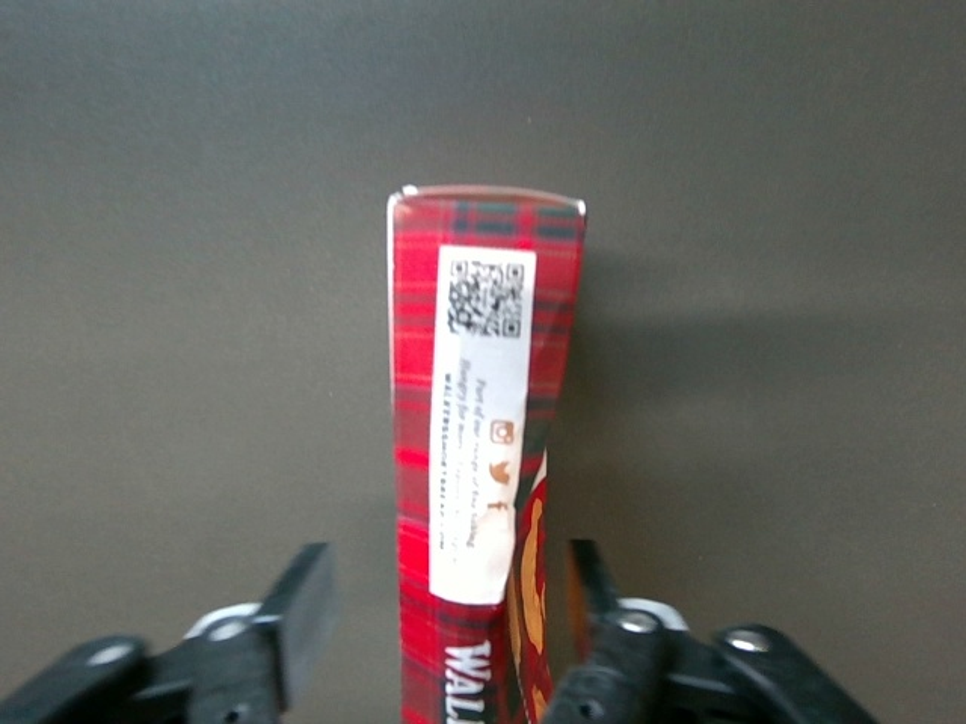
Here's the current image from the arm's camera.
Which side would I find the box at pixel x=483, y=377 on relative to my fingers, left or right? I'd say right.
